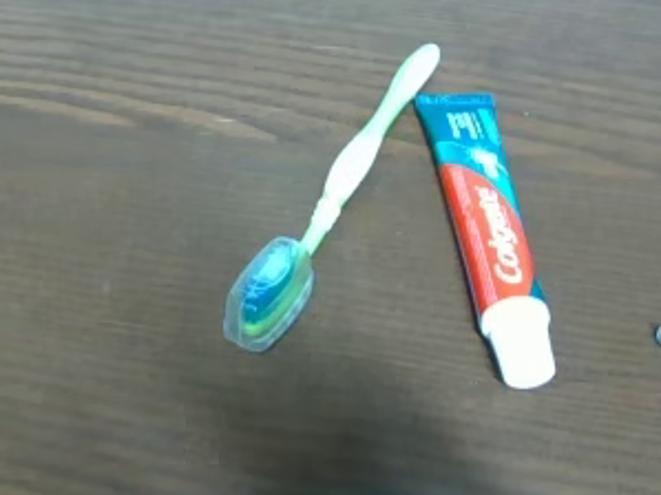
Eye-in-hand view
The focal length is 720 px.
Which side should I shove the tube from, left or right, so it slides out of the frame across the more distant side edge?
right

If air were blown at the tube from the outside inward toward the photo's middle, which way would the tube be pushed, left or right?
left

